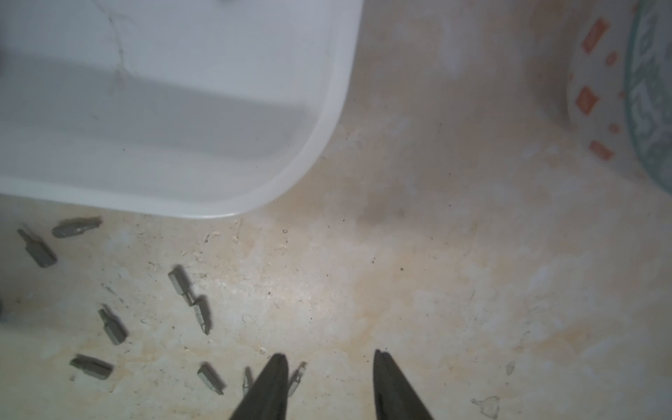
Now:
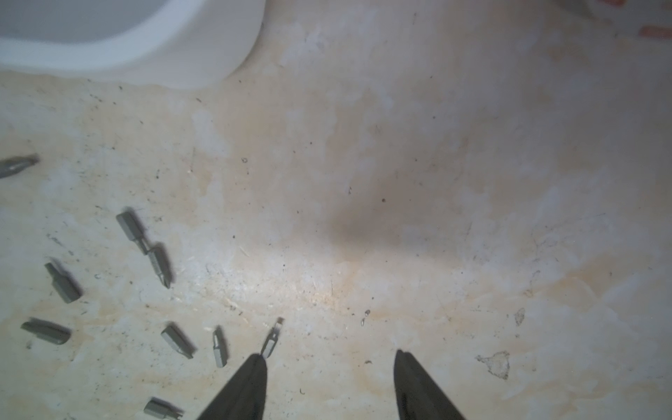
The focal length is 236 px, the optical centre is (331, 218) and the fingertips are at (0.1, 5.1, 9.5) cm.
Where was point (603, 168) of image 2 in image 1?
[586, 253]
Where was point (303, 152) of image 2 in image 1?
[336, 227]
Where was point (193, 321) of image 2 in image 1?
[225, 362]
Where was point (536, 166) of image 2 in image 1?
[532, 248]
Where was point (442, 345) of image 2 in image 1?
[443, 389]
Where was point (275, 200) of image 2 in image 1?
[308, 264]
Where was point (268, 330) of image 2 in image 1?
[292, 372]
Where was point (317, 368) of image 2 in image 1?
[332, 405]
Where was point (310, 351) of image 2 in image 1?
[327, 391]
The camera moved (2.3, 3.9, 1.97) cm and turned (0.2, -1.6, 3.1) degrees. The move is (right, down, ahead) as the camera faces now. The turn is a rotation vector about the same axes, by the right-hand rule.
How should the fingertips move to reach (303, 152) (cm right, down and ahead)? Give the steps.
In image 1: (336, 227)
Lens distortion: small
With the camera's turn undone = (336, 227) rotated by (-0.2, 1.6, -3.1) degrees = (343, 227)
Disparity in y = 227 - 152 = 75 px
Pixels from centre = 227 - 218 = 9 px
Depth = (focal length × move down - pixels from centre × move ahead) / disparity = (236 × 3.9 - 9 × 1.97) / 75 = (920.4 - 17.73) / 75 = 902.67 / 75 = 12.0 cm
Right of the camera ≈ -1.5 cm
Down from the camera ≈ -3.2 cm
Offset = (right, down, depth) - fingertips = (-1.5, -3.2, 12.0) - (0.1, 5.1, 9.5) = (-1.6, -8.3, 2.5) cm
Between the fingers? no
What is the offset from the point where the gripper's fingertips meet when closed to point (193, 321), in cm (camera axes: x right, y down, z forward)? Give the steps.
In image 1: (225, 362)
Lens distortion: small
With the camera's turn undone = (225, 362) rotated by (-0.2, 1.6, -3.1) degrees = (240, 367)
Disparity in x = 240 - 193 = 47 px
Pixels from centre = 240 - 331 = -91 px
Depth = (focal length × move right - pixels from centre × move ahead) / disparity = (236 × 2.3 - (-91) × 1.97) / 47 = (542.8 - (-179.27)) / 47 = 722.07 / 47 = 15.4 cm
Right of the camera ≈ -9.1 cm
Down from the camera ≈ 6.3 cm
Offset = (right, down, depth) - fingertips = (-9.1, 6.3, 15.4) - (0.1, 5.1, 9.5) = (-9.2, 1.2, 5.9) cm
Between the fingers? no
